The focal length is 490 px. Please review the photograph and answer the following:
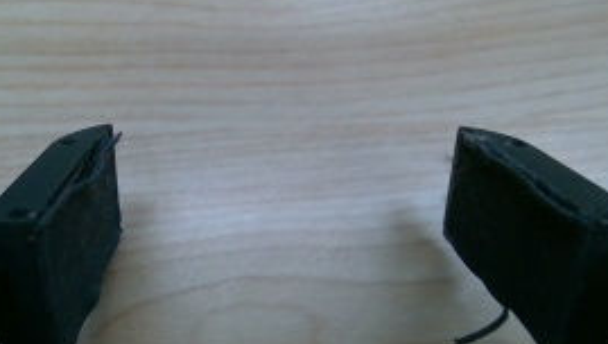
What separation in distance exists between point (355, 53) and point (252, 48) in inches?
1.38

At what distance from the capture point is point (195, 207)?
0.141 metres

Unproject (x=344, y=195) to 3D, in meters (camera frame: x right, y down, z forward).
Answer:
(0.011, 0.007, 0.148)

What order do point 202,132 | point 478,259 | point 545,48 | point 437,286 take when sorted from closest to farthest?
point 478,259 < point 437,286 < point 202,132 < point 545,48

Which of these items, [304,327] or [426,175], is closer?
[304,327]

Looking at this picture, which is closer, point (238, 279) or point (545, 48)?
point (238, 279)

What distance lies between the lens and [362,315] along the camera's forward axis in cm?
13.6

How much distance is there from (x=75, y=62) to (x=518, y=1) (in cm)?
15.6

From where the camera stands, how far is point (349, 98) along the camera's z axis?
160 millimetres

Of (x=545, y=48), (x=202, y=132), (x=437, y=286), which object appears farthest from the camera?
(x=545, y=48)

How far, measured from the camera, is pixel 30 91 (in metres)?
0.147

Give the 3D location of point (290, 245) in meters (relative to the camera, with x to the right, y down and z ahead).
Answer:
(-0.004, 0.021, 0.141)

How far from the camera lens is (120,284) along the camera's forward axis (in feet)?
0.426

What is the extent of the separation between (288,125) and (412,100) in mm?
41

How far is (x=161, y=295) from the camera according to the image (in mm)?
131

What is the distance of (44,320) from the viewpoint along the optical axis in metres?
0.068

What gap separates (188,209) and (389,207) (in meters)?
0.059

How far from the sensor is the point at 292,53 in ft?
0.539

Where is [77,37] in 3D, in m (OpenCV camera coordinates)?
(-0.077, -0.046, 0.157)

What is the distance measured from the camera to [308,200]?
14.6cm

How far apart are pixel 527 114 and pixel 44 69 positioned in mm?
157

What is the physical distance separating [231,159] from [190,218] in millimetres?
22
